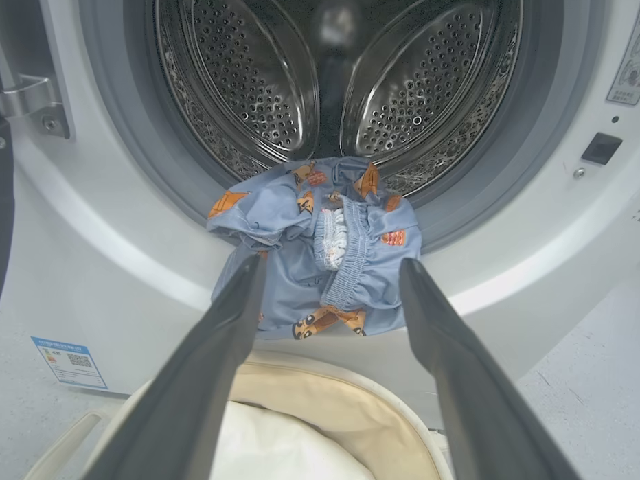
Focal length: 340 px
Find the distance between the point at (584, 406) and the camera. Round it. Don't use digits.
sixty-one centimetres

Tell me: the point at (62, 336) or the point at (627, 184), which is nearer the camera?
the point at (627, 184)

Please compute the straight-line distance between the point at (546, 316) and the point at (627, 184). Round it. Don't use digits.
fourteen centimetres

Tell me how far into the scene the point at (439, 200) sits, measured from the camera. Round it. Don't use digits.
thirty-one centimetres

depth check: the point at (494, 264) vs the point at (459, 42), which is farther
the point at (459, 42)

